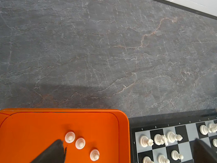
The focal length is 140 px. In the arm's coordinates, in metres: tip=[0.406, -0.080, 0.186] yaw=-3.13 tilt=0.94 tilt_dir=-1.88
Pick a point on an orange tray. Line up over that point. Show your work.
Orange tray: at (123, 133)
Spot straight below the gripper: (88, 137)
Gap right in the picture ≈ 0.053 m
Gap up in the picture ≈ 0.004 m
Picture right, in the arm's axes = (cos(yaw), sin(yaw)) = (cos(-3.13), sin(-3.13)) = (-1.000, -0.012)
Picture up, in the arm's axes = (-sin(yaw), cos(yaw)) = (0.012, -1.000)
Move = gap right × picture right + gap up × picture up = 0.053 × (-1.000, -0.012) + 0.004 × (0.012, -1.000) = (-0.053, -0.005) m
New position = tip + move = (0.406, -0.080) + (-0.053, -0.005) = (0.353, -0.085) m
Distance to move = √((-0.053)² + (-0.005)²) = 0.053 m
Lined up already (within 0.02 m)? 0.053 ≥ 0.02, so no
